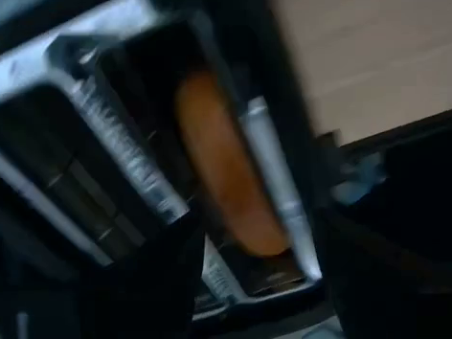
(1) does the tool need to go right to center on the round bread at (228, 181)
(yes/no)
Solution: No.
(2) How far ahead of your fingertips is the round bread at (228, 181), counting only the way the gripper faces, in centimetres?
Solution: 1.2 centimetres.
